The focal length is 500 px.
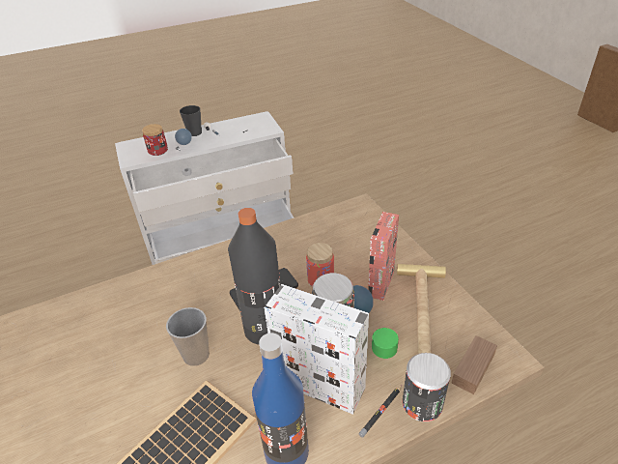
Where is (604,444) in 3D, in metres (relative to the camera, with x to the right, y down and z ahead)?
(0.911, 0.652, 1.517)

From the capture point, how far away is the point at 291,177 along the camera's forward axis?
2.722 m

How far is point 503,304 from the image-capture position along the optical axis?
1966mm

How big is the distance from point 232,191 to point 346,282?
1106 millimetres

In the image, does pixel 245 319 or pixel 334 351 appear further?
pixel 245 319

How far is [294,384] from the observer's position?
0.724 m

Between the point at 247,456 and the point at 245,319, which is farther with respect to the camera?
the point at 245,319

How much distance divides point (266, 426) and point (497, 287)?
153.7 centimetres

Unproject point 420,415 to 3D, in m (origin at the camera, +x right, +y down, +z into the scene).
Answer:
(0.196, 0.322, 0.878)

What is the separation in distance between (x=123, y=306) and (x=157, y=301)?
0.076 meters

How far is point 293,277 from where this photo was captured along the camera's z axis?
1176 mm

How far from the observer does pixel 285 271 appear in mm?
1195

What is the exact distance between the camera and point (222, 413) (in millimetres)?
909

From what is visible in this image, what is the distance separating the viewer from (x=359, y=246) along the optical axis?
126.1cm

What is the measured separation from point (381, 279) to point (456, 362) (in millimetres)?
225

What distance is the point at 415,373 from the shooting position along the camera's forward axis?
84.4 centimetres
